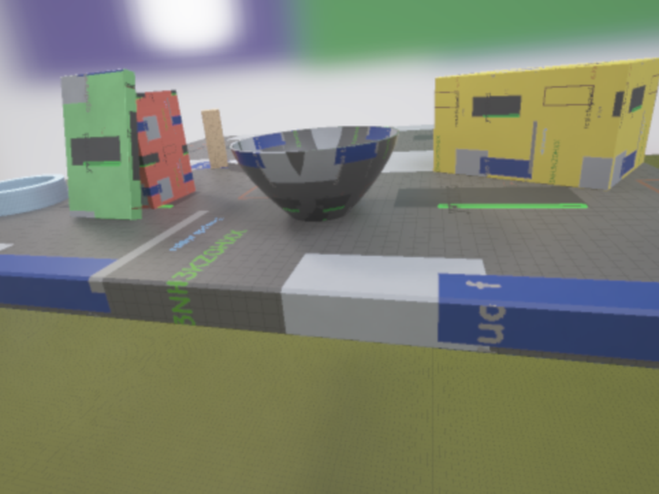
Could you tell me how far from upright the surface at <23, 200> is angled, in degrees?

Approximately 0°.

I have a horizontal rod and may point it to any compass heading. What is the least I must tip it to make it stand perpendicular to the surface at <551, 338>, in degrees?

Approximately 0°.

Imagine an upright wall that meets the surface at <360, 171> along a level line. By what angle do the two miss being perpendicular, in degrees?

Approximately 60°.

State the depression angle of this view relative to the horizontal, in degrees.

Approximately 23°.

